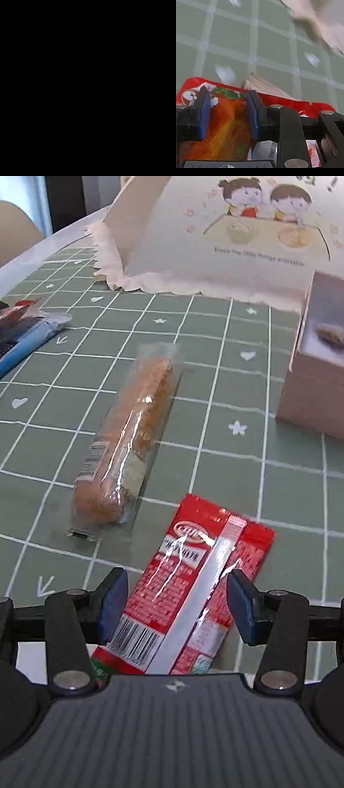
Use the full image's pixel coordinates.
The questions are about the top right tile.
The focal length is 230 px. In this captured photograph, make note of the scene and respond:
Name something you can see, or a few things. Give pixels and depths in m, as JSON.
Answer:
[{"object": "red chip bag", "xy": [226, 124], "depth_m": 0.132}]

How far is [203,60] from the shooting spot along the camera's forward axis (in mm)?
199

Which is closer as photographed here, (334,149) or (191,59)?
(334,149)

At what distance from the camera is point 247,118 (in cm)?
13.4

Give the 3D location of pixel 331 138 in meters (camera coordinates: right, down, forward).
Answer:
(0.027, 0.021, 0.083)

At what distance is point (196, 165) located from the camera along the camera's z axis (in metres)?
0.065

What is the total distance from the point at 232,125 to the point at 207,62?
86 millimetres

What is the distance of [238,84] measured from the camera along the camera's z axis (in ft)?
0.673

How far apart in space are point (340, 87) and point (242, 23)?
0.135 m

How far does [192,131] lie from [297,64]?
173 millimetres

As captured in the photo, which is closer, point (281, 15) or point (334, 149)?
point (334, 149)

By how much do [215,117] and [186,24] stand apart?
115 mm

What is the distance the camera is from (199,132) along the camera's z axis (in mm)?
97

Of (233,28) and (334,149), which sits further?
(233,28)

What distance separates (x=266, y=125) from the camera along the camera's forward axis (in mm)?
104

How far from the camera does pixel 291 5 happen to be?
291 millimetres

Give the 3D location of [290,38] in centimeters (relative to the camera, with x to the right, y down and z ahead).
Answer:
(3.6, -5.2, 26.4)

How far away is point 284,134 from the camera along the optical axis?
0.278 feet
